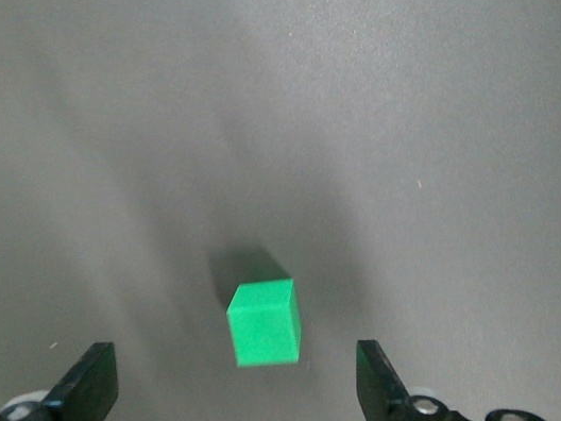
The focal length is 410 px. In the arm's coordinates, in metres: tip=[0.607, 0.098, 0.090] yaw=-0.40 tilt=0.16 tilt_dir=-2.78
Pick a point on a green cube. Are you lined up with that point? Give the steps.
Green cube: pixel (264, 319)
Where the gripper would land: (257, 306)
Error right in the picture ≈ 0.004 m
Error up in the picture ≈ -0.006 m
Picture right, in the arm's axes = (cos(yaw), sin(yaw)) = (cos(-0.40), sin(-0.40)) = (0.921, -0.389)
Picture up, in the arm's axes = (-sin(yaw), cos(yaw)) = (0.389, 0.921)
Move = error right × picture right + error up × picture up = 0.004 × (0.921, -0.389) + (-0.006) × (0.389, 0.921) = (0.001, -0.007) m
Goal = tip + move = (0.607, 0.098) + (0.001, -0.007) = (0.608, 0.091) m
Distance to move = √(0.001² + (-0.007)²) = 0.007 m
Lined up (within 0.02 m)? 0.007 < 0.02, so yes
